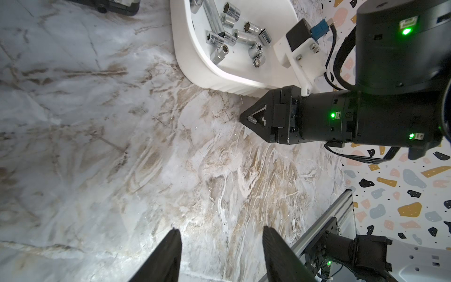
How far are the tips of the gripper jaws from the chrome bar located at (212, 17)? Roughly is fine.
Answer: 276 mm.
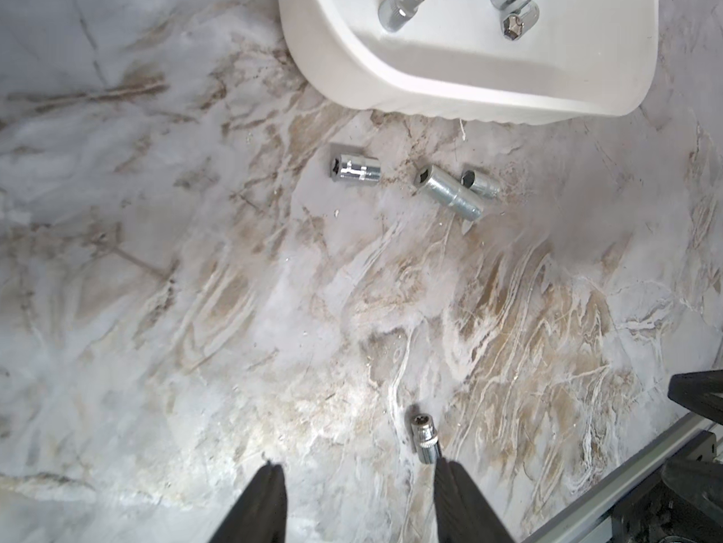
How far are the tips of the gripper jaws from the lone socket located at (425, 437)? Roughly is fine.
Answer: 152 mm.
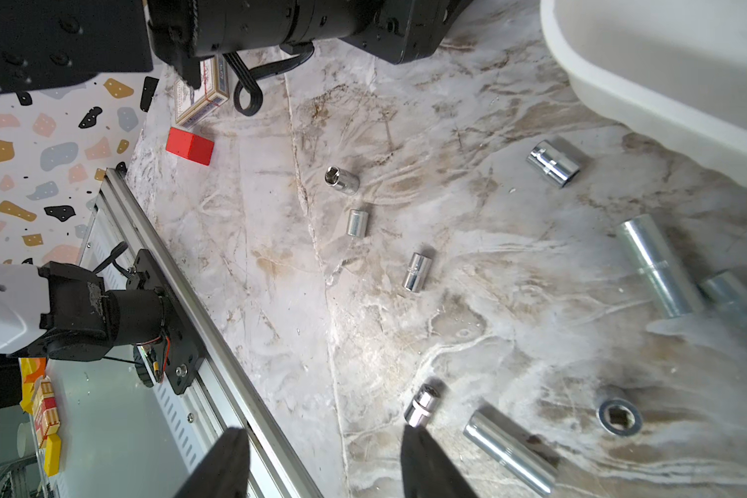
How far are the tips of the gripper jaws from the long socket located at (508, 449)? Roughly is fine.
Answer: 150 mm.
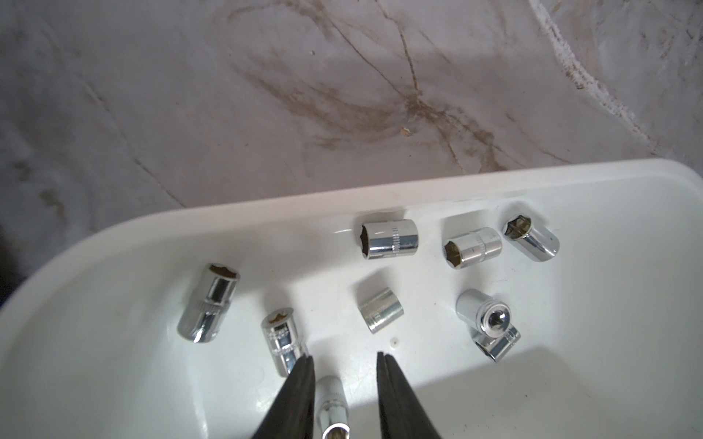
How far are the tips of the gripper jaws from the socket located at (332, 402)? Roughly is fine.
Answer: 40 mm.
